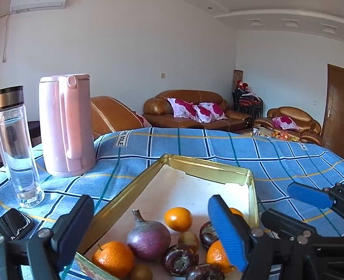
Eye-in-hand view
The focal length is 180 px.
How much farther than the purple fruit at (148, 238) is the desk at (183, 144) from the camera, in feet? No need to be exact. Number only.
1

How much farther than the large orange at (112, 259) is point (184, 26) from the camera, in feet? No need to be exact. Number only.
9

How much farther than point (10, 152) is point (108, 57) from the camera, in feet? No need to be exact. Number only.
7

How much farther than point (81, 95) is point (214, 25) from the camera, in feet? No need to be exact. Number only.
10

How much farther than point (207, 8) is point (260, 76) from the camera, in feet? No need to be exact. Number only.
3

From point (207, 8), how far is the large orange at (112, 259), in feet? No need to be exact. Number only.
14

